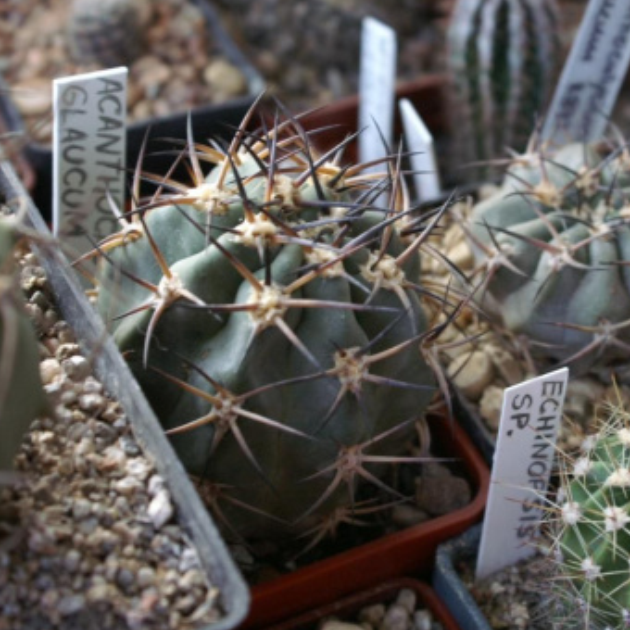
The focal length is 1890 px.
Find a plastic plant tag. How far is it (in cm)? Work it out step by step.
Position in the image: (521, 471)
Edges: (497, 569), (543, 375)
Span in pixels = sqrt((543 - 497)**2 + (569 - 375)**2) = 199 px
Real span ~ 3.6 cm
Distance from the camera = focal length * real span / span in pixels = 1890 * 3.6 / 199 = 34.2 cm
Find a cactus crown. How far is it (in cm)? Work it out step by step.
Position in the image: (277, 327)
Edges: (247, 115), (321, 534)
Span in pixels = sqrt((321 - 247)**2 + (534 - 115)**2) = 425 px
Real span ~ 7.1 cm
Distance from the camera = focal length * real span / span in pixels = 1890 * 7.1 / 425 = 31.6 cm
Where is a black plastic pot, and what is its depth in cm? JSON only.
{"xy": [138, 128], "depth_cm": 42.9}
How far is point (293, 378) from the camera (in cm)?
30.9
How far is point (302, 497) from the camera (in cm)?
32.8
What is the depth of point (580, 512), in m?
0.319
